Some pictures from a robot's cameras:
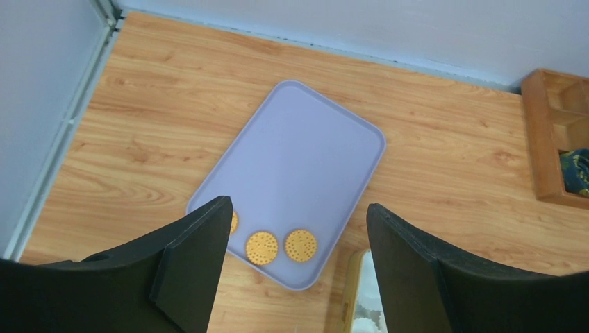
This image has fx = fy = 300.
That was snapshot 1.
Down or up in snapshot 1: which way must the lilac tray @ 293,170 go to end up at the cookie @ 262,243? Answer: down
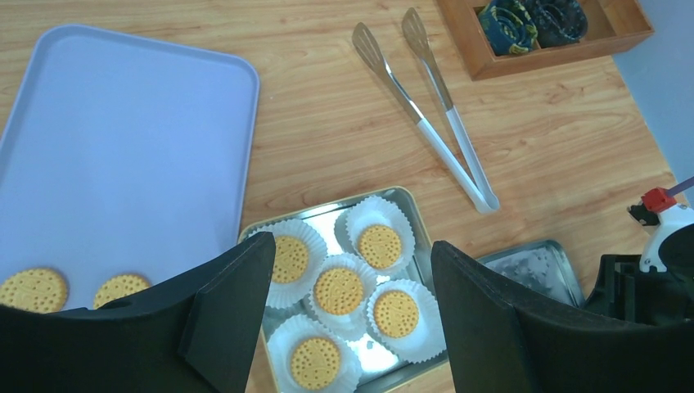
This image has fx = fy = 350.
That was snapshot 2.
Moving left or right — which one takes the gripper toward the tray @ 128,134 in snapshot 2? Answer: left
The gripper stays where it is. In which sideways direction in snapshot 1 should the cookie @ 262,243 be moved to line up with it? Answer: right
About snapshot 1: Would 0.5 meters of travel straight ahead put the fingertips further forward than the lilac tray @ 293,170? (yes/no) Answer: Yes.
